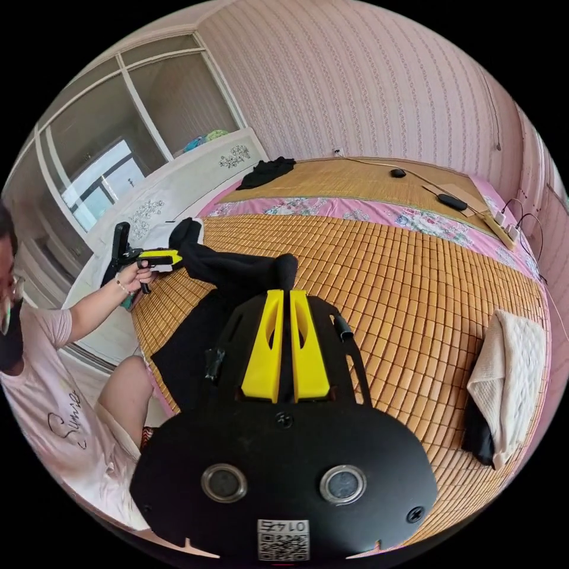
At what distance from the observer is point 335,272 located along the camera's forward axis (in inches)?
16.29

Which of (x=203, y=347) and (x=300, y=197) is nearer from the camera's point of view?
(x=203, y=347)

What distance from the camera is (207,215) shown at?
105.5 cm

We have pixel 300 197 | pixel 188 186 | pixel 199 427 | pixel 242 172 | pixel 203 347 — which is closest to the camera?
pixel 199 427

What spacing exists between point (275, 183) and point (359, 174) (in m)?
0.561

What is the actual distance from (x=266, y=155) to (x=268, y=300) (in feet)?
6.309

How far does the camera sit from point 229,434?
39 mm

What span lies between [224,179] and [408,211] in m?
1.386

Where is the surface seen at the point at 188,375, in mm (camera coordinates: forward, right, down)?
(358, -256, 224)

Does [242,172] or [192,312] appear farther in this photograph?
[242,172]

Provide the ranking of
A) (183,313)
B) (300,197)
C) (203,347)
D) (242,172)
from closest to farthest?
(203,347)
(183,313)
(300,197)
(242,172)

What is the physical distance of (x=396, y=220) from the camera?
0.467 metres

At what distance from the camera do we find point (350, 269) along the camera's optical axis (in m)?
0.406

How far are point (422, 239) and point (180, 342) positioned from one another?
2.610 feet

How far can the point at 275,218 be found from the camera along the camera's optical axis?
694 millimetres

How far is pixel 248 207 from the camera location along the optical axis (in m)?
0.890

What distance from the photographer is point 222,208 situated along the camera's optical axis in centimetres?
104.0

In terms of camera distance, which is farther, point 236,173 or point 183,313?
point 236,173

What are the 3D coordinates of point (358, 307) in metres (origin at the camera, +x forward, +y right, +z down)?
(0.341, 0.160, 0.039)

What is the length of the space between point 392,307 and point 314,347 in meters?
0.324

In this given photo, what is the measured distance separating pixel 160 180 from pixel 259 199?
0.807 meters

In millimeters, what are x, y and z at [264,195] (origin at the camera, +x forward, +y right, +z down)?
(927, -130, -585)

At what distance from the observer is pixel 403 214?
0.470 meters
